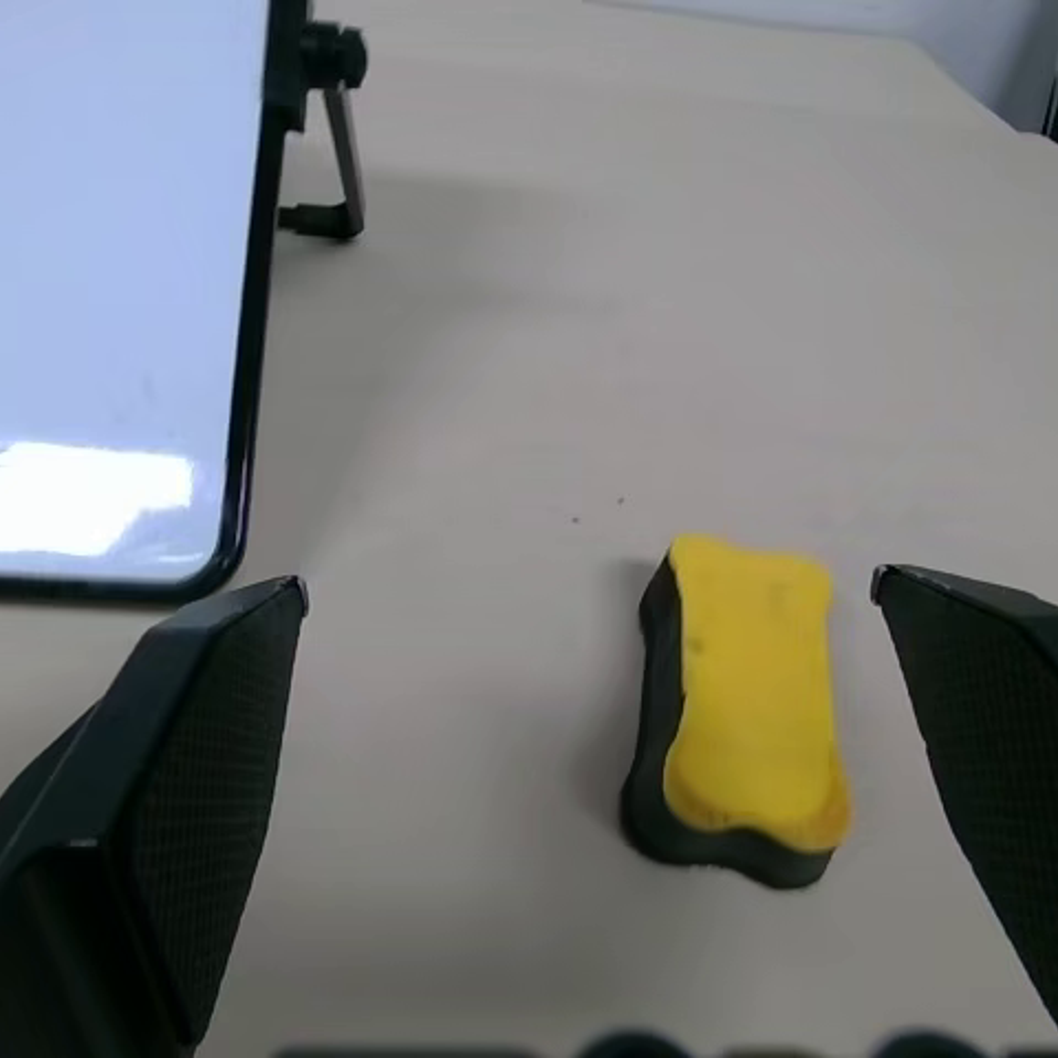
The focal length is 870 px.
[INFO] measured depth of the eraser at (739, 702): 16.2 cm
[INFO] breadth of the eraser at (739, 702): 3.7 cm
